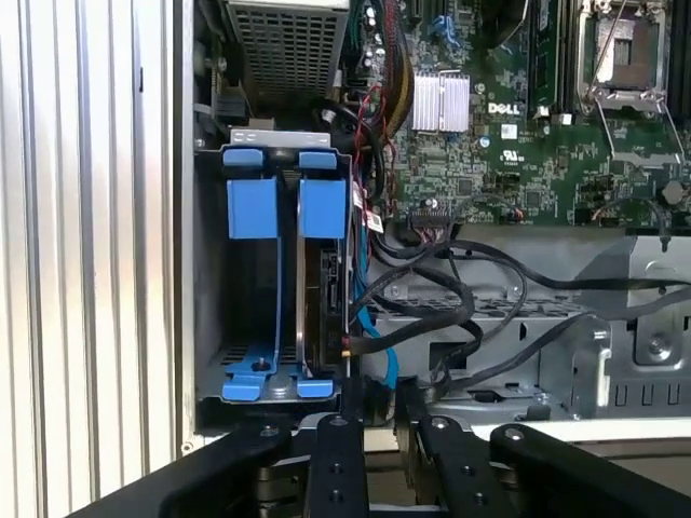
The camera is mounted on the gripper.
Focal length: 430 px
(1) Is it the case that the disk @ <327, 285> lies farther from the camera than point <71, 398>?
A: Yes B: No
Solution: B
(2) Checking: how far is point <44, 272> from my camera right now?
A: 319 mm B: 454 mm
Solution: A
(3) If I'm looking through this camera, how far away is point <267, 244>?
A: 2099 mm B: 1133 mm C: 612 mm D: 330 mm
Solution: D
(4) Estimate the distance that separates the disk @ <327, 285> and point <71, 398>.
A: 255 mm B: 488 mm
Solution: A
